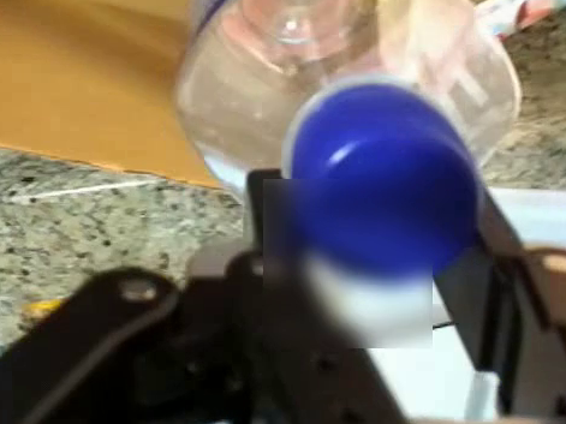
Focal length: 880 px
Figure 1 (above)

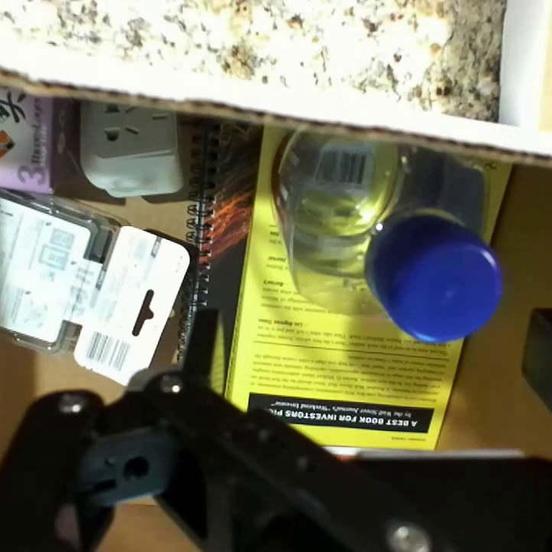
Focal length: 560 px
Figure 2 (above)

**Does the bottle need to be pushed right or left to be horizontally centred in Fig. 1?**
Left.

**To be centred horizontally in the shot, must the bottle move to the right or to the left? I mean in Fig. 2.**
Left.

